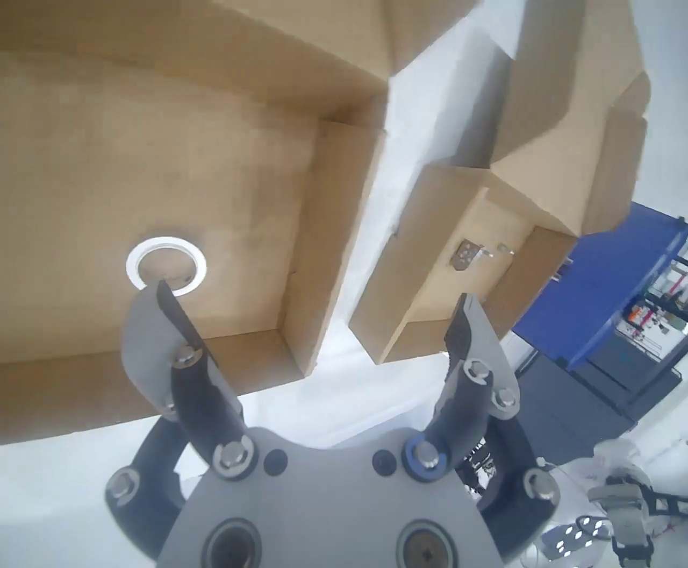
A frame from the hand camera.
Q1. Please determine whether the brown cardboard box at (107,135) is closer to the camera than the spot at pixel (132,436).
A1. yes

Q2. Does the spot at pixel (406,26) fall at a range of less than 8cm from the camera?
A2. no

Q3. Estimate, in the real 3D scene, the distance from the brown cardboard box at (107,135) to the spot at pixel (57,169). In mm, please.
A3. 35

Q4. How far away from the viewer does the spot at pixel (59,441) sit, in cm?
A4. 22.5

